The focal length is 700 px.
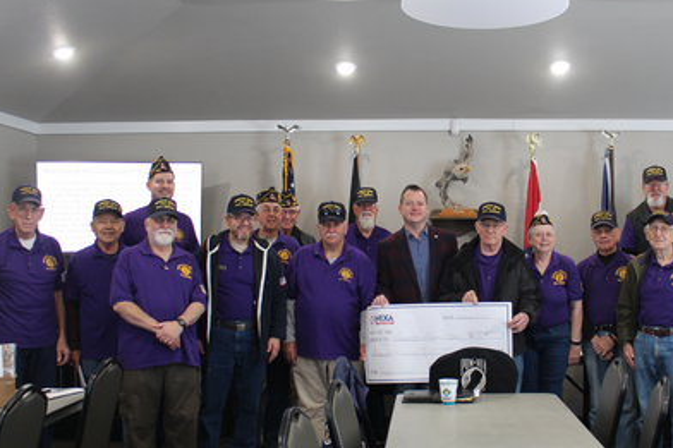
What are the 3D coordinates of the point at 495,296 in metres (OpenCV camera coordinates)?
(1.02, 0.46, 4.41)

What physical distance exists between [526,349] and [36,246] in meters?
3.38

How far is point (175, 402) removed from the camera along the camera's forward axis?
426cm

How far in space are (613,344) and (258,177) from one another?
3.71 meters

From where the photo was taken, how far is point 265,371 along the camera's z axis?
4.76 meters

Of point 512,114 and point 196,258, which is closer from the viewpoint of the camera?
point 196,258

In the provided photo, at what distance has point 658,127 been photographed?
6476 millimetres

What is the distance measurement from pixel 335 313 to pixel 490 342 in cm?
99

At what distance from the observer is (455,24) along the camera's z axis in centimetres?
268

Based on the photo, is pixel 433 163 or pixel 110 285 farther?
pixel 433 163

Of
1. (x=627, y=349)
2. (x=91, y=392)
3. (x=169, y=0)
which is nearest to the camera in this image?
(x=91, y=392)

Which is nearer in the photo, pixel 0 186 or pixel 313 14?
pixel 313 14

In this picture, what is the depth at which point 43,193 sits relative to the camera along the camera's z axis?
6.54 metres

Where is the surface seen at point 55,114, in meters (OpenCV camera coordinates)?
(-2.64, -1.04, 6.95)

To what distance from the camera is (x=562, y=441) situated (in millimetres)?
2502

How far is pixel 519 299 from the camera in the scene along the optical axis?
14.6 feet

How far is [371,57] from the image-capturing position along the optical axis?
583cm

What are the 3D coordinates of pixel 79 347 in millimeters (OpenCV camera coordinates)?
(-1774, 864, 5054)

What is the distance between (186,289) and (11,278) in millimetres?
1284

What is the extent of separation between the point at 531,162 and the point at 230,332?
3.48 meters

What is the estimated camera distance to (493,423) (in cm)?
284

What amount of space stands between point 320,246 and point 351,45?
1923 millimetres

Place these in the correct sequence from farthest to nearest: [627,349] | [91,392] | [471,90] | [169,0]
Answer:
[471,90], [169,0], [627,349], [91,392]
